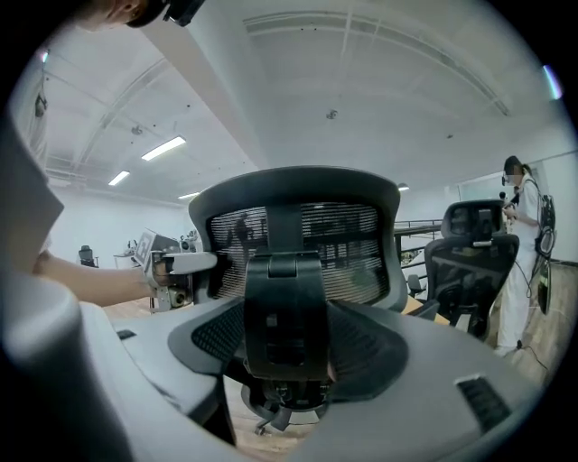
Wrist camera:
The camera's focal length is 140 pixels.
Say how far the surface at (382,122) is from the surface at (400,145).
1.44 meters

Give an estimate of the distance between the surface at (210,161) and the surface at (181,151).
1.06 meters

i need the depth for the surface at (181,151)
2.89 meters

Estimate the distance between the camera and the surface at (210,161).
3.84 meters

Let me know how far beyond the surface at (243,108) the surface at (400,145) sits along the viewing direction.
2.07 meters

